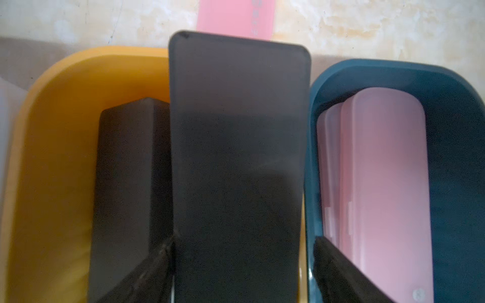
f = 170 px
Project the fingertip-to-yellow tub at x=60, y=131 vector onto the approach axis: how long is it? (Unit: cm) -> 3.9 cm
From fingertips to the black pencil case at x=239, y=157, what's the distance? (Unit: cm) -> 4.8 cm
How far is the yellow tub at x=60, y=131 laterally from where the fingertips are? (Unit: cm) -> Left: 11.7 cm
vertical offset of the yellow tub at x=60, y=131 from the tool axis in the gripper frame? (Unit: cm) -> Up: 4.9 cm
